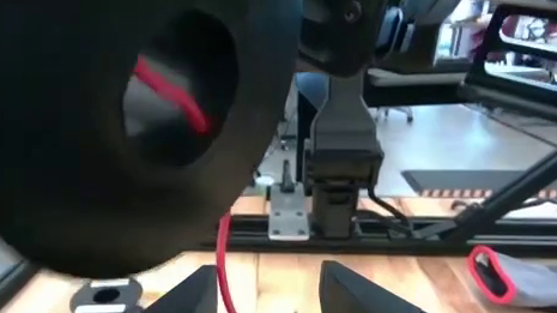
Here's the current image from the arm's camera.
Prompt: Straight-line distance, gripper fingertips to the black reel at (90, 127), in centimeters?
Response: 7.3cm

